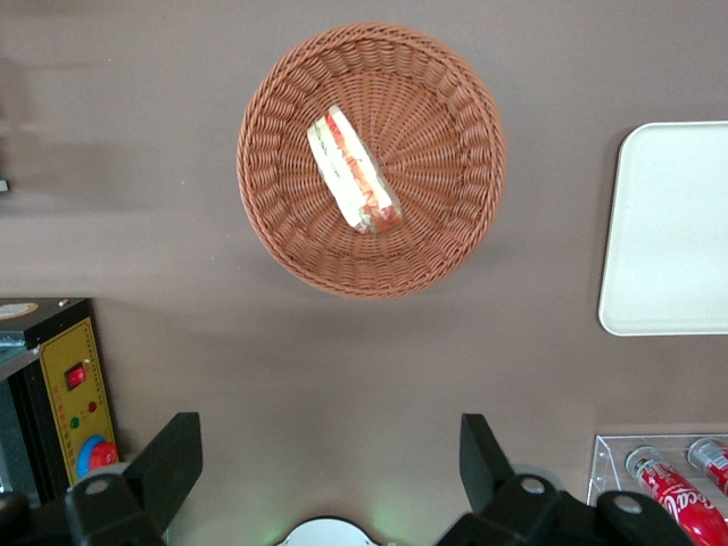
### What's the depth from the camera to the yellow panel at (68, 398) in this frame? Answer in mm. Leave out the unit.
537

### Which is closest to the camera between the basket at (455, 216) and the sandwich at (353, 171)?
sandwich

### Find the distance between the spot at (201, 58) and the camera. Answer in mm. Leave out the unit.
500

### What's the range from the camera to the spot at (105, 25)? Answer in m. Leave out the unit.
0.492

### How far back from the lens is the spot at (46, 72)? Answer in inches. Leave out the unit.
20.0

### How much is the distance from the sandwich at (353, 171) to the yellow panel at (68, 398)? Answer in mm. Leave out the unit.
445

